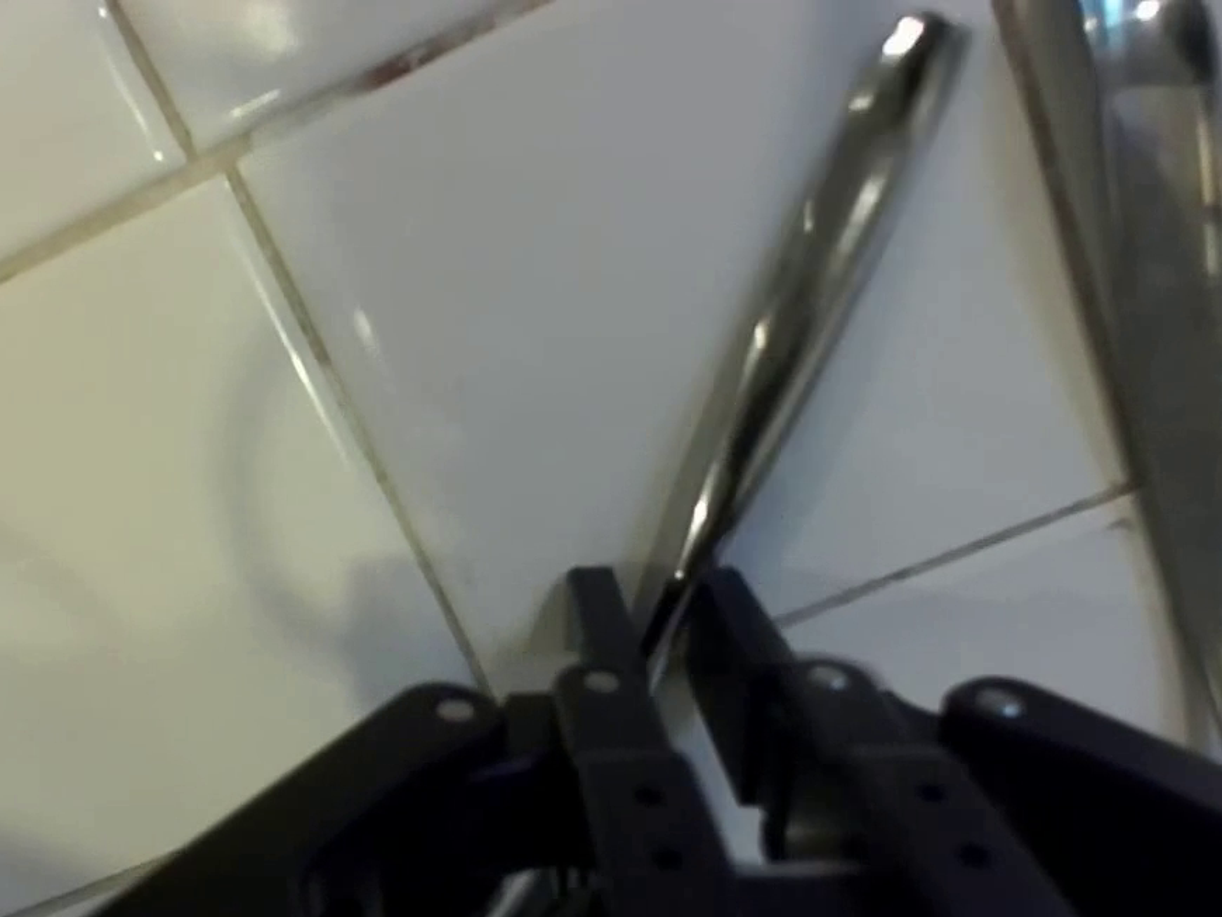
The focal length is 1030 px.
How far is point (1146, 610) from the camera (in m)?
0.17
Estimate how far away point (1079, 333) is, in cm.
15.9
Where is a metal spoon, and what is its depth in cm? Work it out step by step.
Location: (825, 257)
Endpoints: (755, 322), (827, 357)
Apparent size = √((827 - 755)² + (357 - 322)²) = 80 px
Actual size ≈ 1.3 cm
Depth = focal length × actual size / apparent size = 1030 × 1.3 / 80 = 16.7 cm
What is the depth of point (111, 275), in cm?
16.5
